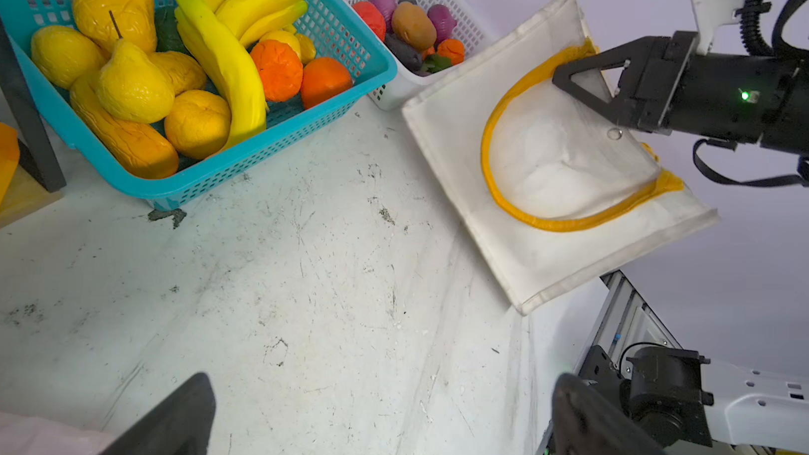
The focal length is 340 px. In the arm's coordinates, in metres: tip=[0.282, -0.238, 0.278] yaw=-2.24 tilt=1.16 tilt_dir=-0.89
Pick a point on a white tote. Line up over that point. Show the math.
White tote: at (565, 260)
Where the gripper would land: (244, 448)
Gap right in the image: about 0.320 m
Gap up in the image: about 0.176 m
Image right, in the arm's axes = (cos(yaw), sin(yaw)) = (cos(-2.24), sin(-2.24)) = (-0.620, -0.784)
Image up, in the arm's axes = (-sin(yaw), cos(yaw)) = (0.784, -0.620)
Move = gap right * image right + gap up * image up = 0.320 * (-0.620, -0.784) + 0.176 * (0.784, -0.620) = (-0.060, -0.360) m
Target = tip + move = (0.282, -0.238) + (-0.060, -0.360) = (0.222, -0.598) m
Distance to move = sqrt((-0.060)^2 + (-0.360)^2) = 0.365 m
Already lined up (within 0.02 m)? 0.365 >= 0.02, so no
